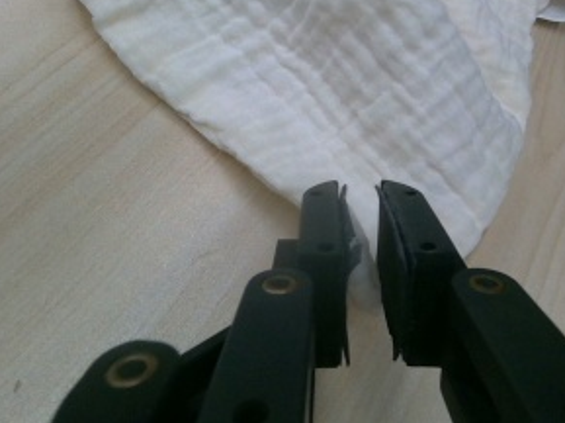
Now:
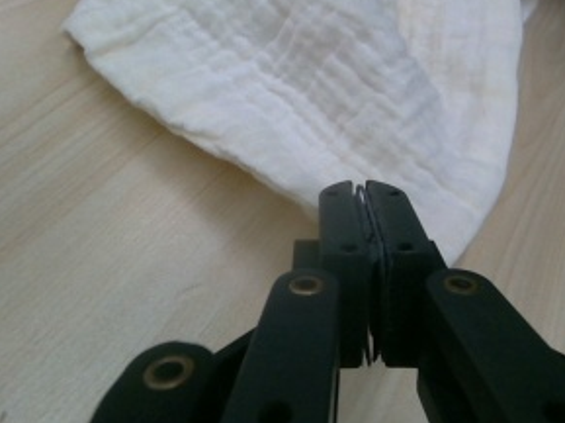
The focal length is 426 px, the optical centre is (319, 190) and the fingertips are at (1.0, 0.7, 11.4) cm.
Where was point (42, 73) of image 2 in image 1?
[45, 30]
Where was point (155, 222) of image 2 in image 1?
[168, 185]
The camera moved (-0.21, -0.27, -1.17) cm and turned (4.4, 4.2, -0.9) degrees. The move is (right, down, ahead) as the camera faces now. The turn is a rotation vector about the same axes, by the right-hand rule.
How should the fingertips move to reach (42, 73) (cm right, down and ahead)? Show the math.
In image 1: (45, 30)
Lens distortion: small
With the camera's turn undone = (45, 30) rotated by (-4.4, -4.2, 0.9) degrees = (9, 55)
Disparity in x = 9 - 42 = -33 px
Pixels from centre = 9 - 319 = -310 px
Depth = (focal length * move right - pixels from centre * move ahead) / disparity = (426 * (-0.21) - (-310) * (-1.17)) / (-33) = (-89.46 - 362.7) / (-33) = -452.16 / (-33) = 13.7 cm
Right of the camera = (x - centre x) * depth / focal length = (42 - 319) * 13.7 / 426 = -8.9 cm
Down from the camera = (y - centre y) * depth / focal length = (73 - 190) * 13.7 / 426 = -3.8 cm
Offset = (right, down, depth) - fingertips = (-8.9, -3.8, 13.7) - (1.0, 0.7, 11.4) = (-9.9, -4.5, 2.3) cm
Would the fingertips close on that exact spot? no
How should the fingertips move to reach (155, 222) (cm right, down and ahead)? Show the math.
In image 1: (168, 185)
Lens distortion: small
With the camera's turn undone = (168, 185) rotated by (-4.4, -4.2, 0.9) degrees = (131, 215)
Disparity in x = 131 - 155 = -24 px
Pixels from centre = 131 - 319 = -188 px
Depth = (focal length * move right - pixels from centre * move ahead) / disparity = (426 * (-0.21) - (-188) * (-1.17)) / (-24) = (-89.46 - 219.96) / (-24) = -309.42 / (-24) = 12.9 cm
Right of the camera = (x - centre x) * depth / focal length = (155 - 319) * 12.9 / 426 = -5.0 cm
Down from the camera = (y - centre y) * depth / focal length = (222 - 190) * 12.9 / 426 = 1.0 cm
Offset = (right, down, depth) - fingertips = (-5.0, 1.0, 12.9) - (1.0, 0.7, 11.4) = (-6.0, 0.3, 1.5) cm
Would the fingertips close on that exact spot? no
